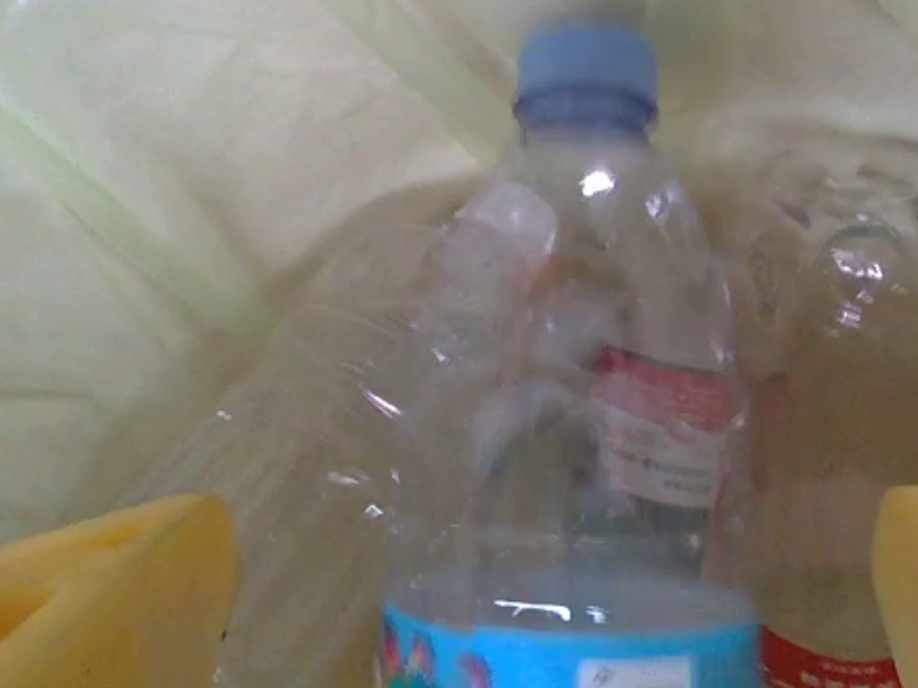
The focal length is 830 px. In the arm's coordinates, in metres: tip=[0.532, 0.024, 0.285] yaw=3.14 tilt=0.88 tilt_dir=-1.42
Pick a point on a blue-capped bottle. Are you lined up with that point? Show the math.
Blue-capped bottle: pixel (587, 431)
Spot straight below the gripper: (571, 539)
Error right in the image ≈ 0.002 m
Error up in the image ≈ 0.014 m
Image right, in the arm's axes = (cos(yaw), sin(yaw)) = (cos(3.14), sin(3.14)) = (-1.000, 0.002)
Image up, in the arm's axes = (-sin(yaw), cos(yaw)) = (-0.002, -1.000)
Move = error right × image right + error up × image up = 0.002 × (-1.000, 0.002) + 0.014 × (-0.002, -1.000) = (-0.002, -0.014) m
Goal = tip + move = (0.532, 0.024) + (-0.002, -0.014) = (0.530, 0.010) m
Distance to move = √((-0.002)² + (-0.014)²) = 0.014 m
Lined up (within 0.02 m)? 0.014 < 0.02, so yes
